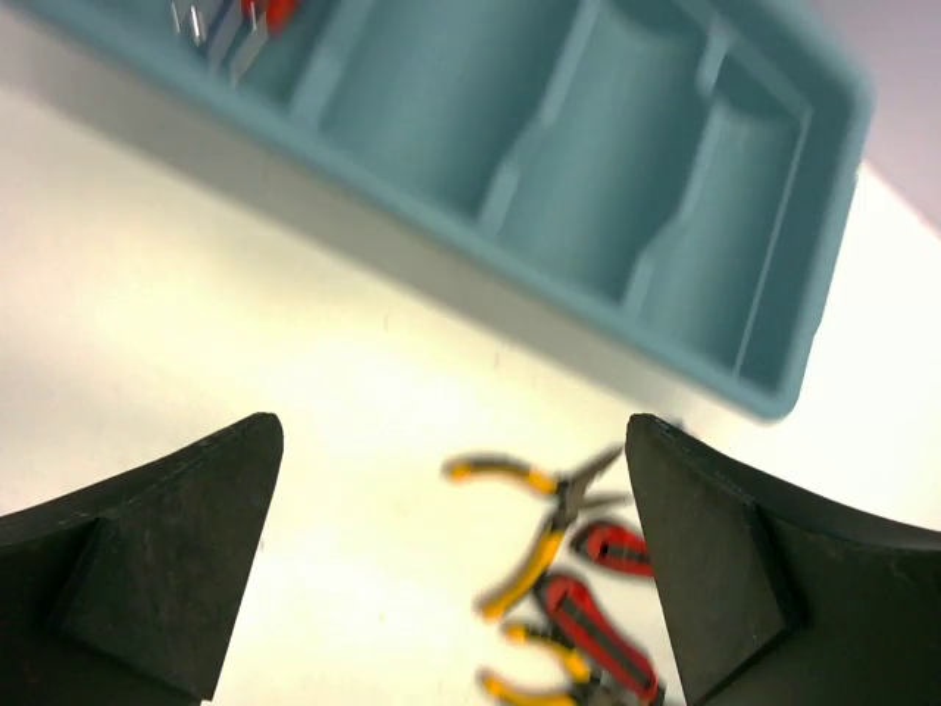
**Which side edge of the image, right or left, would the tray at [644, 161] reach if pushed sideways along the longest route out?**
left

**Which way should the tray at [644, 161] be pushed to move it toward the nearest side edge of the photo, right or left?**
right

